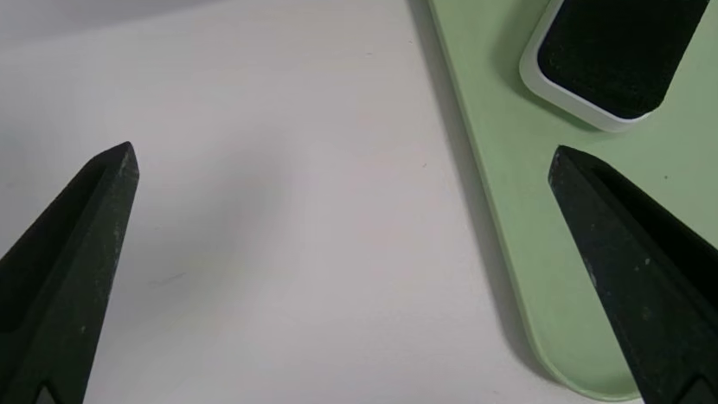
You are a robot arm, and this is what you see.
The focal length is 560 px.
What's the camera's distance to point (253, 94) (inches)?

About 10.5 inches.

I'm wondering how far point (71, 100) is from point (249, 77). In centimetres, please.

I get 8.8 centimetres.

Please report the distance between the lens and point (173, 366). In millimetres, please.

Close to 244 millimetres.

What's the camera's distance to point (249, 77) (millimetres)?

That's 267 millimetres.

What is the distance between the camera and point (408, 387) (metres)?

Estimated at 0.253 metres.

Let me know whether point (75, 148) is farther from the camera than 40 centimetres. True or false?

false

